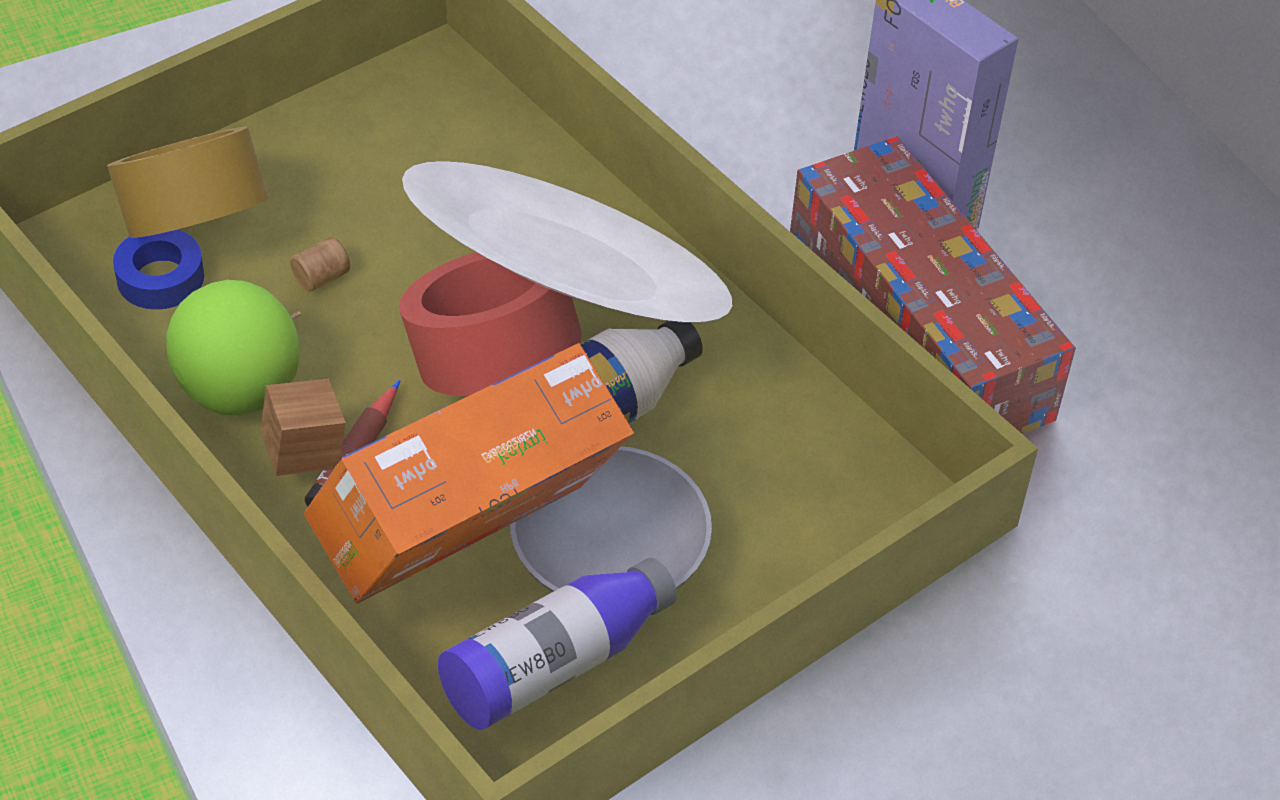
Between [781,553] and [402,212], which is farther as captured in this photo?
[402,212]

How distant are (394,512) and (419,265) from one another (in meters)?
0.34

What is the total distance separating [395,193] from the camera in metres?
1.58

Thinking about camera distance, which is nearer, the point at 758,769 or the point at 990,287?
the point at 758,769

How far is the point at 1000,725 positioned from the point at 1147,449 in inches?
9.39

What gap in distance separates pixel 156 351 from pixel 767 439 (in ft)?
1.30

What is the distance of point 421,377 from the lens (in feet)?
4.68

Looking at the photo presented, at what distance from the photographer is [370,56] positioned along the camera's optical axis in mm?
1665

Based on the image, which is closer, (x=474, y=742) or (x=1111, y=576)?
(x=474, y=742)

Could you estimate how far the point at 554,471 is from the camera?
49.83 inches

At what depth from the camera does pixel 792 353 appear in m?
1.49

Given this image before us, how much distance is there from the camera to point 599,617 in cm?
126.1

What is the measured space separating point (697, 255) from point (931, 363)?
220 mm

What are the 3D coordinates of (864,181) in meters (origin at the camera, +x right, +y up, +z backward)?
(0.147, 0.143, -1.503)

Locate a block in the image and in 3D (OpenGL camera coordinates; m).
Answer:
[302,427], at (-0.200, -0.016, -1.361)

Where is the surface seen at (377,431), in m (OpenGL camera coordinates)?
(-0.163, -0.020, -1.424)

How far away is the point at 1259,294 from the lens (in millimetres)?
1549

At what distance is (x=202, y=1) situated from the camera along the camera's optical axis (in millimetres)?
2869
